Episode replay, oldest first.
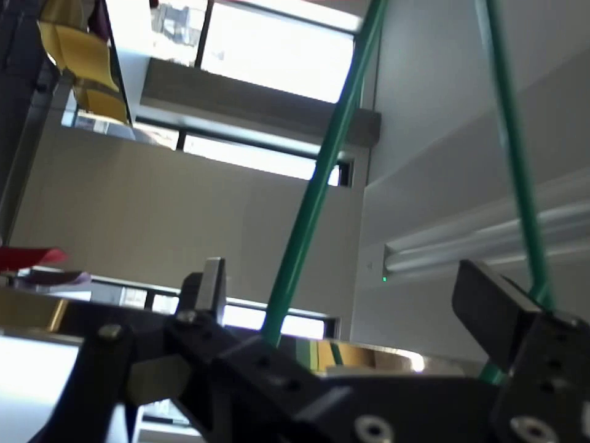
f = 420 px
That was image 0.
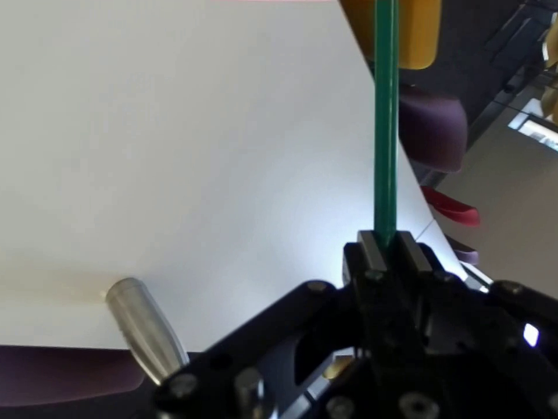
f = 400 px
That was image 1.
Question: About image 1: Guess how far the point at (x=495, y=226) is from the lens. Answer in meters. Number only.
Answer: 3.14

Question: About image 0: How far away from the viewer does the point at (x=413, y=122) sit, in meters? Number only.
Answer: 3.24

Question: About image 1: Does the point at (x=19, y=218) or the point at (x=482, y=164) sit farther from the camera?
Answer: point at (x=482, y=164)

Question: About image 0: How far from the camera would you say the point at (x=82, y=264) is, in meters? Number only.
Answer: 3.20

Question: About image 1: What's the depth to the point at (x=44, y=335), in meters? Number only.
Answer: 0.66

